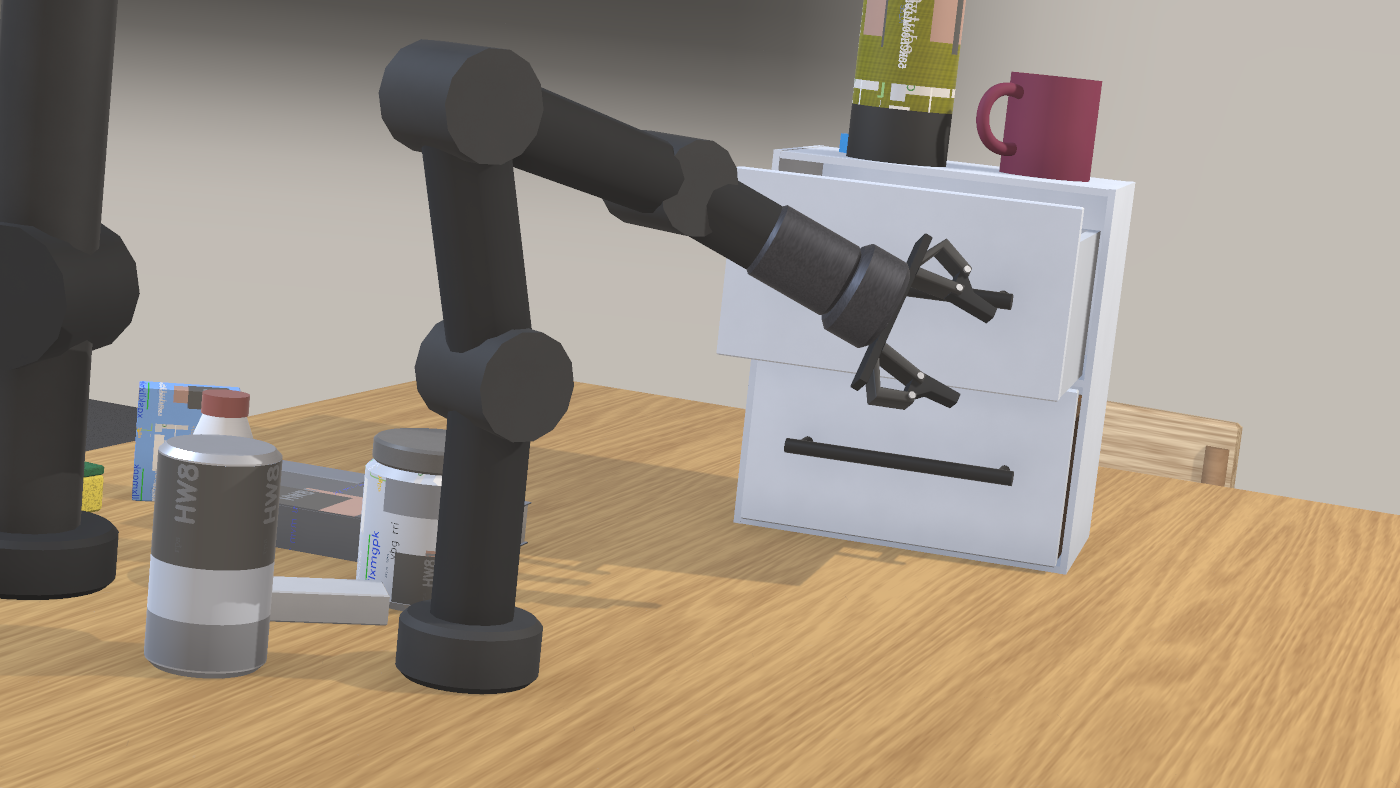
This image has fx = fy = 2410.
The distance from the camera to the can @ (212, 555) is four feet.
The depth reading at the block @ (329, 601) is five feet.
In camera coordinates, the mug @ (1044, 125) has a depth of six feet.
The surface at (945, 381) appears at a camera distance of five feet.
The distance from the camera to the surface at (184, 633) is four feet.
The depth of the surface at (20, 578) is five feet.
